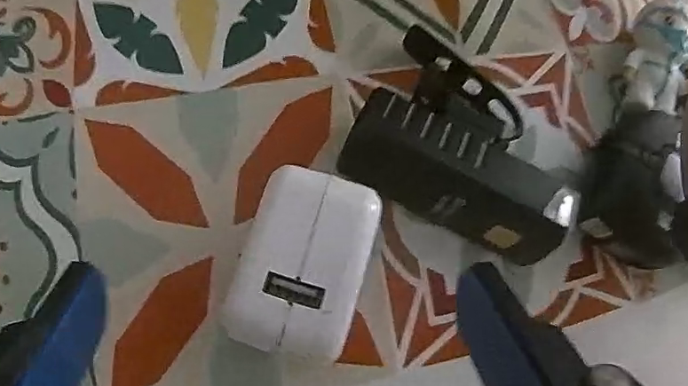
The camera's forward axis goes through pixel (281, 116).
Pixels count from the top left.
- Suppose the camera sits at the origin with axes x right, y down, z forward. Where, in centimetres, is the white USB adapter?
= [0.6, 3.2, 11.9]
- Using a camera-centered coordinate system with x right, y down, z forward, where is the figurine, in centimetres?
= [14.4, -2.6, 16.9]
